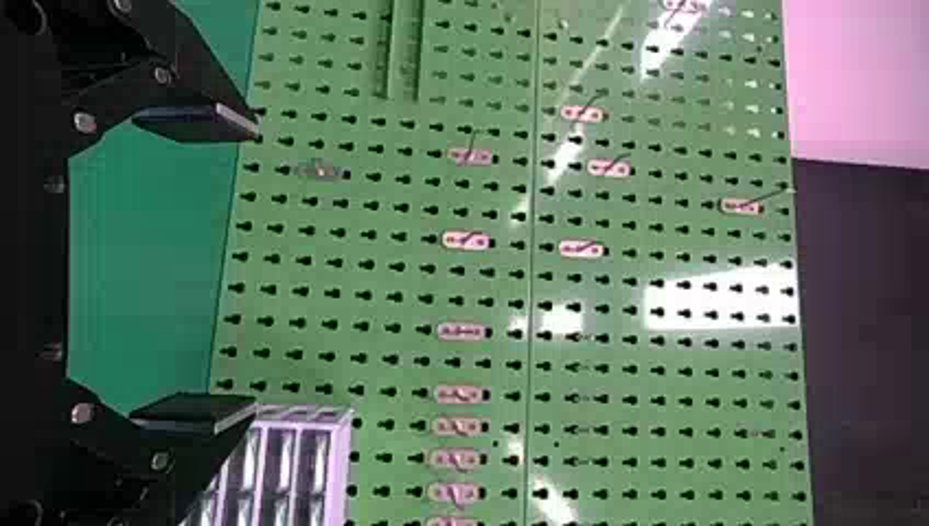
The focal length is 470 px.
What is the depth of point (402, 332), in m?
0.759
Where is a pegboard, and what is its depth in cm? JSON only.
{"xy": [511, 277], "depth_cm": 79.3}
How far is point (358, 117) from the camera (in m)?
0.808
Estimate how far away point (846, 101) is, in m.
1.096
